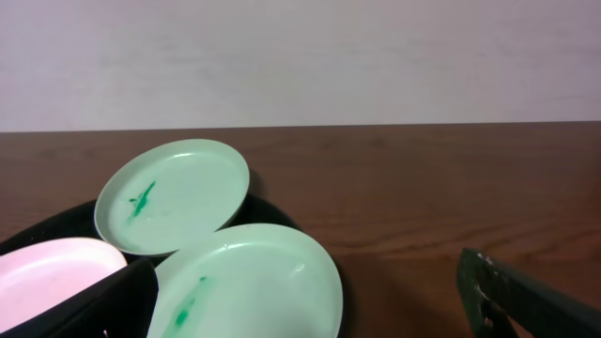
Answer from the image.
What's the camera's distance to the surface at <229, 240> (cm)? A rough figure will do. Answer in a sentence. Answer: Its depth is about 31 cm.
Between the surface at <89, 53> and the surface at <327, 184>, which is at greater depth? Answer in a sentence. Answer: That's the surface at <89, 53>.
In this picture, how far from the camera is the surface at <337, 95> (cm)? A rough figure will do. Tell me briefly. Answer: Around 58 cm.
Is it the surface at <163, 81> or the surface at <242, 189> that's closer to the camera? Tell me briefly. Answer: The surface at <242, 189>, I think.
Depth of the surface at <155, 247> from the viewer (cm)? A rough figure will do. Tell me briefly. Answer: Roughly 33 cm from the viewpoint.
Please estimate how far the surface at <155, 247> lies from the surface at <229, 240>. Measure in cm. A rough figure will do. Tell me briefly. Answer: 9 cm
Find the distance between the surface at <163, 81> and the surface at <89, 53>. Measure in cm. A rough figure will do. Tell me briefly. Answer: Best guess: 14 cm.
